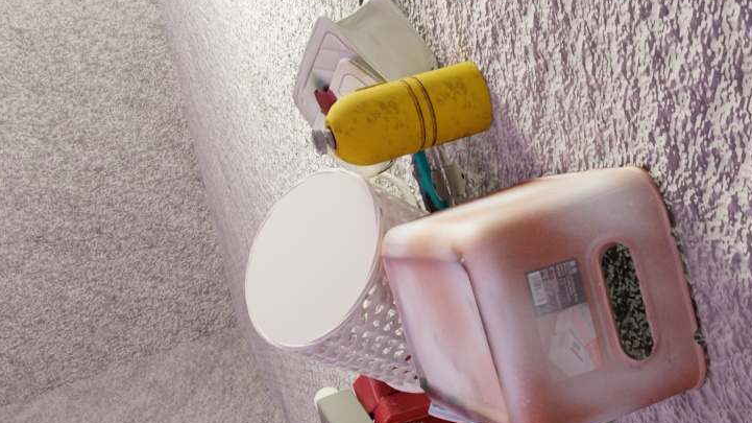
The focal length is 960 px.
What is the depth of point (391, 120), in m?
0.866
